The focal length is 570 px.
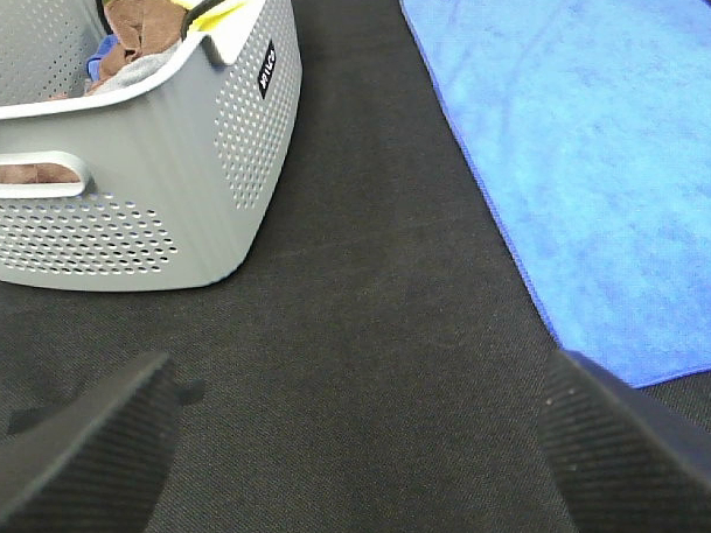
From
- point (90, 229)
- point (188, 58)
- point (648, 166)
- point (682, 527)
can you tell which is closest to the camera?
point (682, 527)

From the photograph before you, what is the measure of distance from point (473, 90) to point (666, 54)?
203 millimetres

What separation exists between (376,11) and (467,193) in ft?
1.101

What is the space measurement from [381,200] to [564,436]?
0.401m

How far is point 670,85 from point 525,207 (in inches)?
8.68

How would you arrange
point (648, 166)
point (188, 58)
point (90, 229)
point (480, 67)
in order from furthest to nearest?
point (480, 67) > point (648, 166) > point (90, 229) > point (188, 58)

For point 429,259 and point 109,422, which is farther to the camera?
point 429,259

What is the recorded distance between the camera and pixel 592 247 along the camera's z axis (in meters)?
0.447

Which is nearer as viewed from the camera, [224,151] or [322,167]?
[224,151]

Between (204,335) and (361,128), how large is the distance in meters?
0.258

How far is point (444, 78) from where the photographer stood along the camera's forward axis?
23.71 inches

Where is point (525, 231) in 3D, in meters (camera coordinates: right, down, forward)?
(0.137, -0.028, 0.463)

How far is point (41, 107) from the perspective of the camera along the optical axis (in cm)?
31.8

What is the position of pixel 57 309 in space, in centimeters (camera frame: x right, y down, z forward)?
(-23.5, 3.4, 46.3)

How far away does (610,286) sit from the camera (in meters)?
0.424

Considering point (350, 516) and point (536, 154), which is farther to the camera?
point (536, 154)

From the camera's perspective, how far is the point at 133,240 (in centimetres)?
40.6

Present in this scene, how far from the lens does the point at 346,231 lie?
0.483m

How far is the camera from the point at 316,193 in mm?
515

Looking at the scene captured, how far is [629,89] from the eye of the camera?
1.834 ft

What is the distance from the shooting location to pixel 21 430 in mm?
400

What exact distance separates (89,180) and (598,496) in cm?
34.2

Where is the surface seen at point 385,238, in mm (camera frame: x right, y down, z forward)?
(25, -23, 474)
